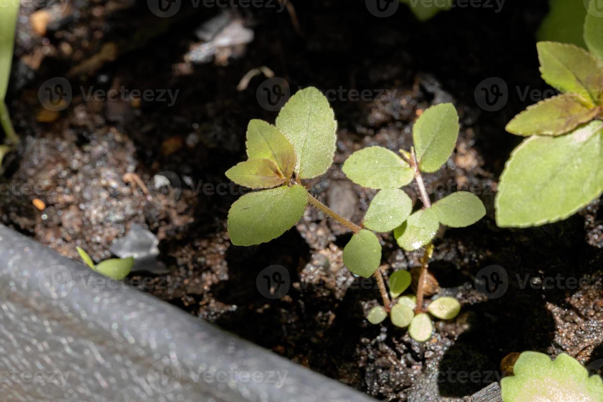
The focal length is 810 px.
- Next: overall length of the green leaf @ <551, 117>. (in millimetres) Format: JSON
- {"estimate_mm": 18}
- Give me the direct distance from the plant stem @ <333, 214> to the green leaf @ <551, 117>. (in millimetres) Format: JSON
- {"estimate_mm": 49}
